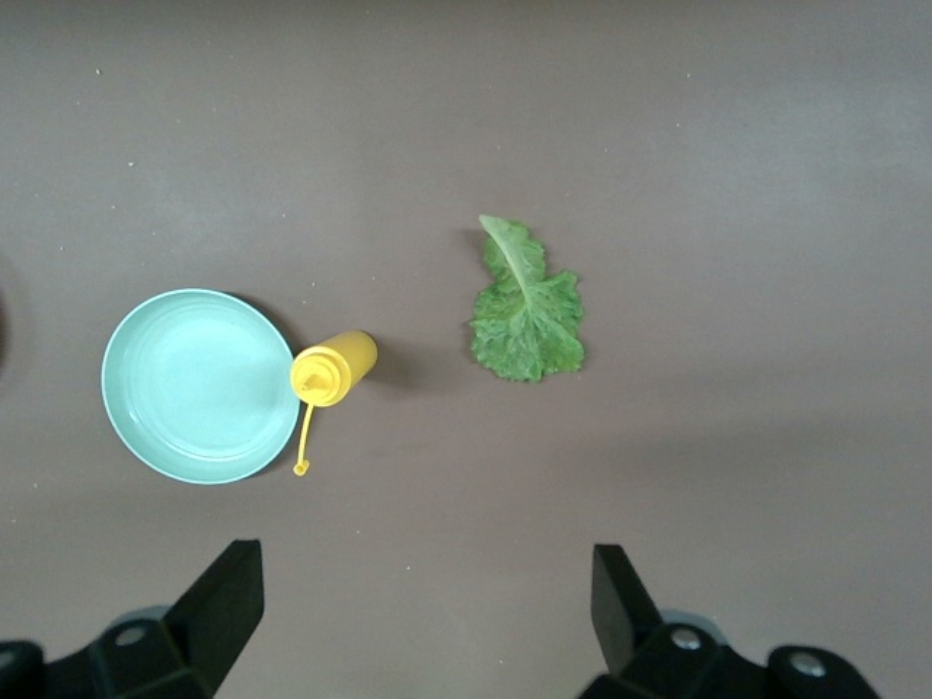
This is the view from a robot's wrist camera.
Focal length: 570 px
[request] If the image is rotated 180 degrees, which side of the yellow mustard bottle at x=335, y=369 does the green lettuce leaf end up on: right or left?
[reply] Left.
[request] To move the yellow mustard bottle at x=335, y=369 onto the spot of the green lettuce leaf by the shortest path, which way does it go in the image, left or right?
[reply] Right.
